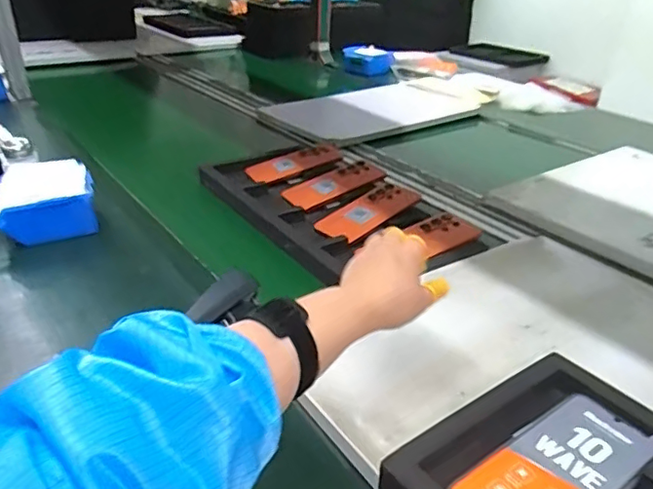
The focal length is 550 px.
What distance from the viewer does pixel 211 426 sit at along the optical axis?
28.7cm

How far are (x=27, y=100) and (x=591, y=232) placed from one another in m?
1.273

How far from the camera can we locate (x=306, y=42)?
1.985m

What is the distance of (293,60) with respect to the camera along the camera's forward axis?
1.939 metres

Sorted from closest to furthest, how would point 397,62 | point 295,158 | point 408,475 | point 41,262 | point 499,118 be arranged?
point 408,475
point 41,262
point 295,158
point 499,118
point 397,62

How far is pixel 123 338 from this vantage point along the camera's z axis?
0.299 meters

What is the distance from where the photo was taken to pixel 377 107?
1540 mm

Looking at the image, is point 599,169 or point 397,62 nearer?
point 599,169

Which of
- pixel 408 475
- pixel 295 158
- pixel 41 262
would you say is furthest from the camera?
pixel 295 158

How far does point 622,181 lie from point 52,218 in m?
0.956

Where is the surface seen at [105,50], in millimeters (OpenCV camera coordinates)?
(-731, -643, 1873)

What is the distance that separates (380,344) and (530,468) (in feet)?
0.653

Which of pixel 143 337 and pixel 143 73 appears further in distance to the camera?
pixel 143 73

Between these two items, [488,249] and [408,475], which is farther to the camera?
[488,249]

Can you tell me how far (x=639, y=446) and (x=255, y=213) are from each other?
574 mm

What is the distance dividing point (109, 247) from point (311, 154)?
411 millimetres

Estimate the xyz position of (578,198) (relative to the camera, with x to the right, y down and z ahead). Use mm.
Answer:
(428, -78, 941)

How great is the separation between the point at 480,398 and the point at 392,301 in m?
0.113

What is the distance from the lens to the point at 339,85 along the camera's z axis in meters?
1.822

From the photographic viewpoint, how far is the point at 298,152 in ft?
3.427

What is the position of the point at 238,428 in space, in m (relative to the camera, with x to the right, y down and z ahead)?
(-0.047, 0.099, 0.293)

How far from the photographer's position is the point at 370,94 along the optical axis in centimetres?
157.4

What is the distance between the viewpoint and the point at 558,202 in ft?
3.025
